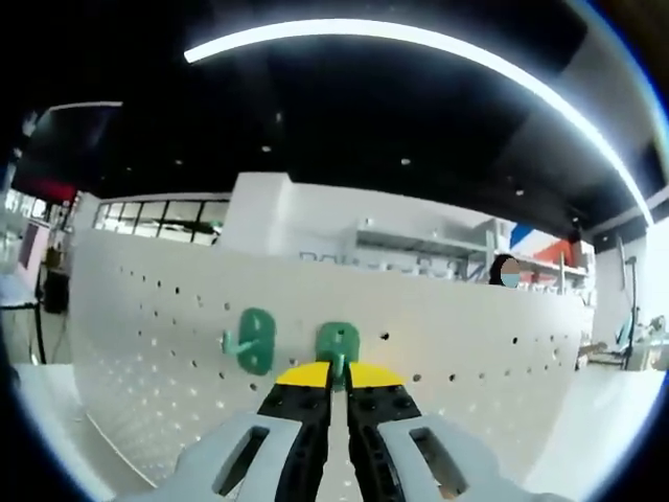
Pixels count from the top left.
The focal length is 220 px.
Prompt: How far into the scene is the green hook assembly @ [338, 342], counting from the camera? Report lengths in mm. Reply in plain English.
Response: The estimated depth of the green hook assembly @ [338, 342] from the camera is 123 millimeters.

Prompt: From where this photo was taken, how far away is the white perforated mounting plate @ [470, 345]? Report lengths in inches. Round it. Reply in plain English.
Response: In this image, the depth of the white perforated mounting plate @ [470, 345] is roughly 5 inches.

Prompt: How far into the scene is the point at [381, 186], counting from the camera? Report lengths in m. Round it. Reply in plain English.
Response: The point at [381, 186] lies at roughly 2.68 meters from the camera.

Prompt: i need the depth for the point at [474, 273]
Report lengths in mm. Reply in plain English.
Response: The camera is separated from the point at [474, 273] by 2466 millimeters.

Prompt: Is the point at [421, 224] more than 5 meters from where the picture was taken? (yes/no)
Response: no

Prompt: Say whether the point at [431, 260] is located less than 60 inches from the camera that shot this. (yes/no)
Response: no

